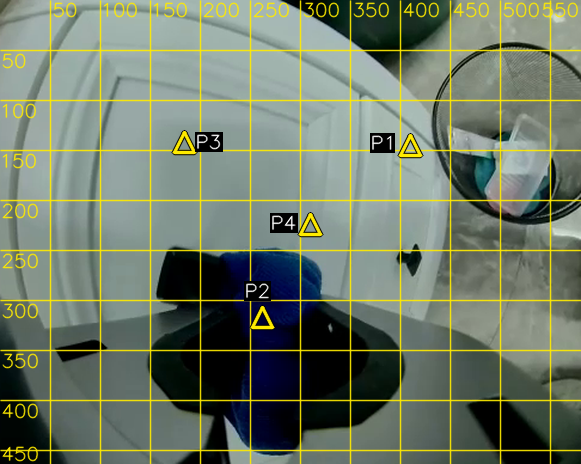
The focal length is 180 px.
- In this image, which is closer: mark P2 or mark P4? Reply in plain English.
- That's mark P2.
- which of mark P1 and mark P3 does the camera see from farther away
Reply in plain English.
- Mark P1 lies farther out.
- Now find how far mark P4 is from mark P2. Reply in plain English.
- About 6.9 cm, straight-line.
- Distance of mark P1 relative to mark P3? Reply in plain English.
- Looks like 22.3 cm.
